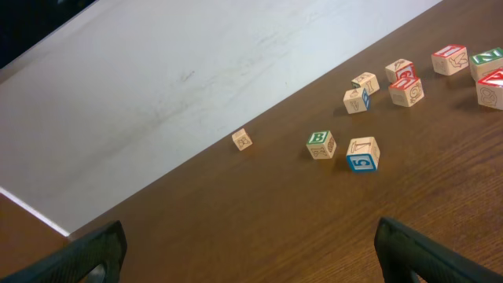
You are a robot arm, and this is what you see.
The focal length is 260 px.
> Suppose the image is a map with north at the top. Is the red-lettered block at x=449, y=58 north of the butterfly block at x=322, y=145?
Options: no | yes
yes
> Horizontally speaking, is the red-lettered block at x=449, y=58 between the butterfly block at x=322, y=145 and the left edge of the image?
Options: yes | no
no
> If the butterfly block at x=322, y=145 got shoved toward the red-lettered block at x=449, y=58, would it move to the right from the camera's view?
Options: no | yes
yes
